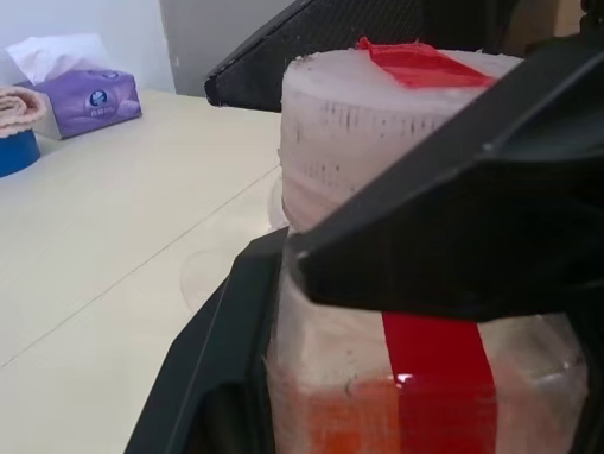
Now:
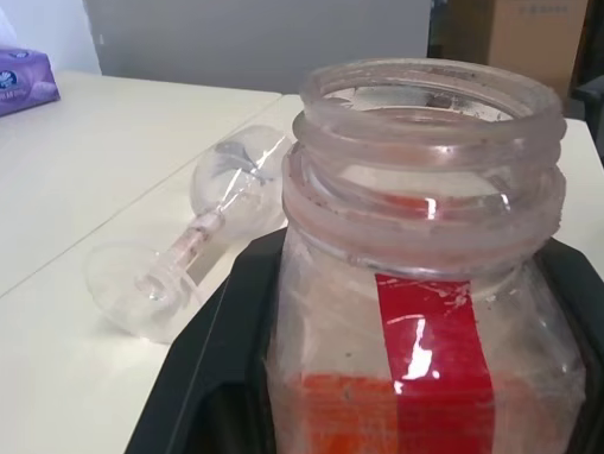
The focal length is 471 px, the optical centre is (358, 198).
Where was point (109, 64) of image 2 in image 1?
[182, 84]
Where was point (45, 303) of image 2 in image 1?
[139, 303]
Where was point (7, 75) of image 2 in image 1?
[100, 94]
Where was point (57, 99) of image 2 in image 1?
[139, 116]
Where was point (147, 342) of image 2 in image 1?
hidden
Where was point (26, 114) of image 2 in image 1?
[113, 129]
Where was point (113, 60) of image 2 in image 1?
[185, 79]
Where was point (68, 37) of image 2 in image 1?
[148, 59]
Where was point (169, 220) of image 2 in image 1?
[246, 231]
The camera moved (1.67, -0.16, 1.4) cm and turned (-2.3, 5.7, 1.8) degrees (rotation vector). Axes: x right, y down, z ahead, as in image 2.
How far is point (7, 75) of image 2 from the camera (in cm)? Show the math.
Match in image 1: (100, 94)
Lens distortion: too large to triangulate
Depth by eye ≈ 53.7 cm
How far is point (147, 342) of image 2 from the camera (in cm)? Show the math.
Match in image 1: hidden, so can't triangulate
Depth by eye ≈ 25.0 cm
